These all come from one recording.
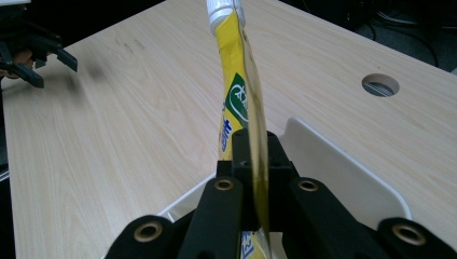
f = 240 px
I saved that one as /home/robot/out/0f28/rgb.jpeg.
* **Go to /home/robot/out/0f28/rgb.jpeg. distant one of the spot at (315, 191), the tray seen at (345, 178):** The tray seen at (345, 178).
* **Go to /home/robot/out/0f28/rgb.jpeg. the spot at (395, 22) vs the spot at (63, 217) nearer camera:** The spot at (63, 217).
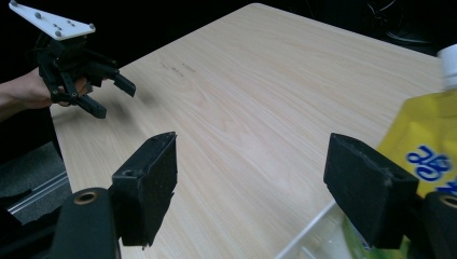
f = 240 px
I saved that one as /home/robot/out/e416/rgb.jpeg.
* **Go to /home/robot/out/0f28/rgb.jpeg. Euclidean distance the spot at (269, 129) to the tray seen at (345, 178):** 5.4 in.
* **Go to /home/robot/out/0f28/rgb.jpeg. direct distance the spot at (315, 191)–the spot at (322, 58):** 15.1 in.
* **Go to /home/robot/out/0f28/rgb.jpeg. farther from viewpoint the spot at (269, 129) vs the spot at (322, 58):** The spot at (322, 58).
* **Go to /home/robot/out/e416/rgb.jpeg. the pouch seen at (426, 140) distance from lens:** 5.7 in.
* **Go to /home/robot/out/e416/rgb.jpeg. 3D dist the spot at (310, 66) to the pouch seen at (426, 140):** 12.8 in.
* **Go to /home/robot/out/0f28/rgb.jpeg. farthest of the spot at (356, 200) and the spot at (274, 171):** The spot at (356, 200).
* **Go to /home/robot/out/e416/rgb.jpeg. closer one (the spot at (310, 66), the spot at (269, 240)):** The spot at (269, 240).
